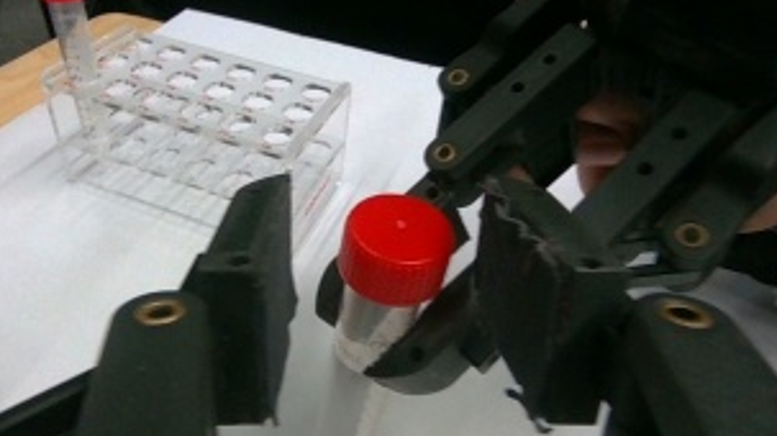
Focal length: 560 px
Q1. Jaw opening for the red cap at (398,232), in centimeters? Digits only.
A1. 2.0

